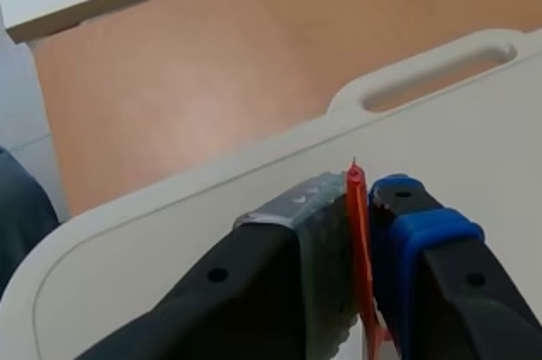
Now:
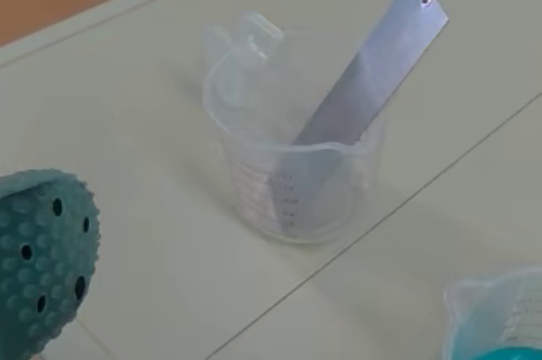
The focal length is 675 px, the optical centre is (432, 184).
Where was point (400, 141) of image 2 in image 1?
out of view
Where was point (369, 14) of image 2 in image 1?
out of view
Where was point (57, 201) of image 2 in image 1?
on the gripper
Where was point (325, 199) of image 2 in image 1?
out of view
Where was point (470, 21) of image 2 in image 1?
out of view
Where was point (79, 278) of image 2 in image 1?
on the gripper
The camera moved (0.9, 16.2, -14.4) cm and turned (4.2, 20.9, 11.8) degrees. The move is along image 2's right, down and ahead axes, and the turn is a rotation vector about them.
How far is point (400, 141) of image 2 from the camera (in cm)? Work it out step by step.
In image 1: out of view, so can't triangulate
Depth by eye ≈ 43.8 cm
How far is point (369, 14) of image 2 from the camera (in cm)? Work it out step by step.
In image 1: out of view, so can't triangulate
Depth by eye ≈ 51.5 cm
